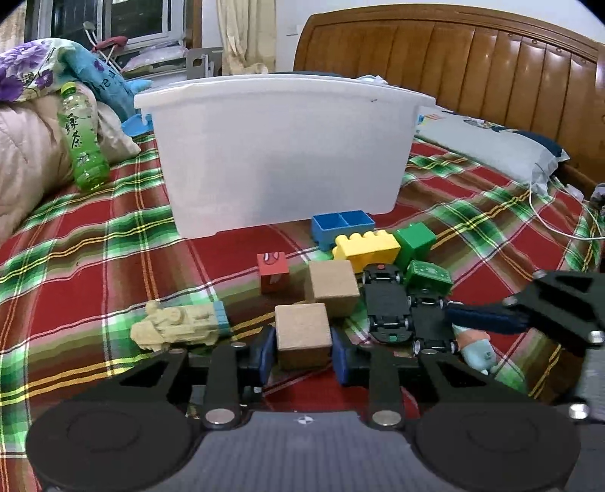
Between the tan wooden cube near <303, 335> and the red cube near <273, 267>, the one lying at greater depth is the red cube.
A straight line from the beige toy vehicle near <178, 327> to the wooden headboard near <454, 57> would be 115.3 centimetres long.
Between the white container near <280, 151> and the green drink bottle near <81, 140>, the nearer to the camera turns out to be the white container.
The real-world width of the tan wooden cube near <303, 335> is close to 2.6 centimetres.
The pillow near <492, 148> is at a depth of 49.0 centimetres.
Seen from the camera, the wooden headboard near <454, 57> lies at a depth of 69.4 centimetres.
